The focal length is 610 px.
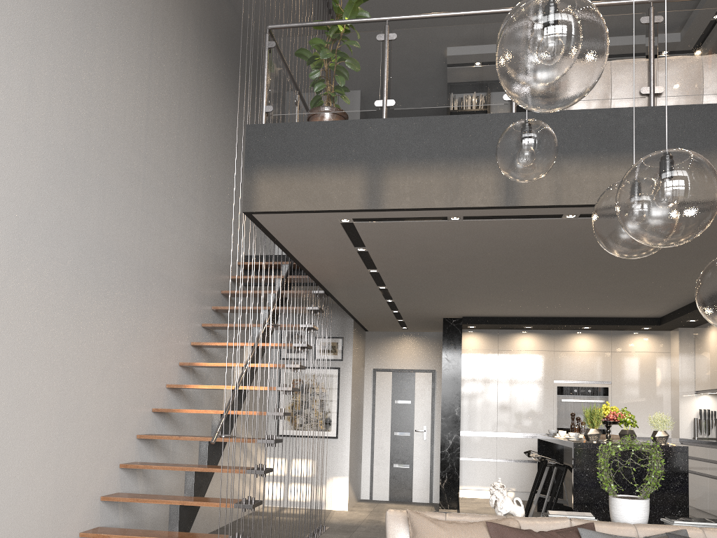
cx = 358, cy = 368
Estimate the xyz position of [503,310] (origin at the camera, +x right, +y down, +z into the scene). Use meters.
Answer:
(1.78, -0.71, 7.51)

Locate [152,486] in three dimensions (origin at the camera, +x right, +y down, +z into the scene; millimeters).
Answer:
(-1802, 1028, 5354)

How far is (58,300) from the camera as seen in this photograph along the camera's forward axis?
4.04 m

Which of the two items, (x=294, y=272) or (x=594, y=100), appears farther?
(x=294, y=272)

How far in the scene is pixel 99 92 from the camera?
4464 mm

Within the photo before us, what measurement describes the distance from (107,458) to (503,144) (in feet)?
12.8

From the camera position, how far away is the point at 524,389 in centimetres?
830

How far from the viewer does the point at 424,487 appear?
9.44m

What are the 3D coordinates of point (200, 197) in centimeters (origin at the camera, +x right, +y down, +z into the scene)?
(-161, -174, 625)

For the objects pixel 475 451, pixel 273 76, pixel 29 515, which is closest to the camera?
pixel 29 515

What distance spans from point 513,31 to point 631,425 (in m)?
4.58

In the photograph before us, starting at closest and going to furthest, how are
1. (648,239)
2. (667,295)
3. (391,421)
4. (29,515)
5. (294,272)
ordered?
1. (648,239)
2. (29,515)
3. (667,295)
4. (294,272)
5. (391,421)

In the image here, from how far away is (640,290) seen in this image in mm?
6112

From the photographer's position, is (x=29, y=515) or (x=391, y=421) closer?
(x=29, y=515)

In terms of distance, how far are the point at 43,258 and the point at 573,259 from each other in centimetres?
392

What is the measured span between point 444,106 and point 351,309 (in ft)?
13.0

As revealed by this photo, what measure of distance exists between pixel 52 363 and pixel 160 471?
1.81 meters

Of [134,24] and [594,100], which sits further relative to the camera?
[134,24]

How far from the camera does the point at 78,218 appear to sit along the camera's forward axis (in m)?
4.24

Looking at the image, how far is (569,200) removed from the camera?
3743mm

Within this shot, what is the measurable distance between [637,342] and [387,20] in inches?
224

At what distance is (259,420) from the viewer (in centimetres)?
828

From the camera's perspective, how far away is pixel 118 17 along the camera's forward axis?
15.4 ft
